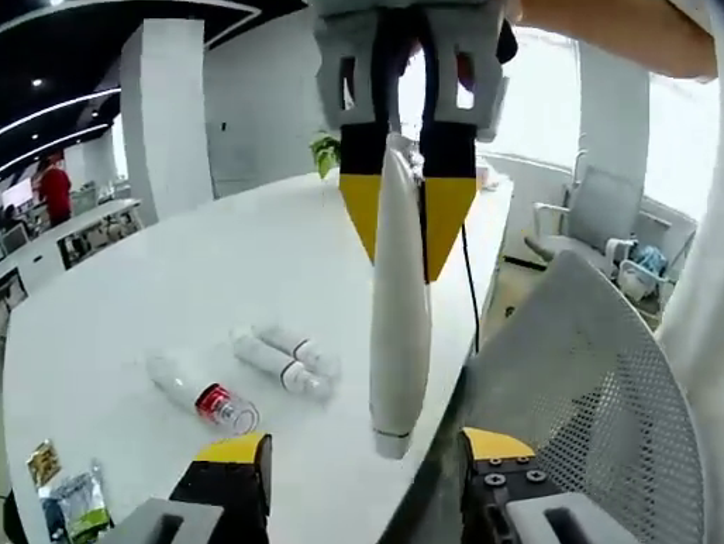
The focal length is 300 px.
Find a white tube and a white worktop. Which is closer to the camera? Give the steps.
White tube: pixel (399, 306), depth: about 12.1 cm
White worktop: pixel (178, 295), depth: about 47.5 cm
Depths: 12.1 < 47.5
Closer to the camera: white tube
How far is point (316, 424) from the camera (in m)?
0.264
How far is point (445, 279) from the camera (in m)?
0.499
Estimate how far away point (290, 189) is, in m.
1.238
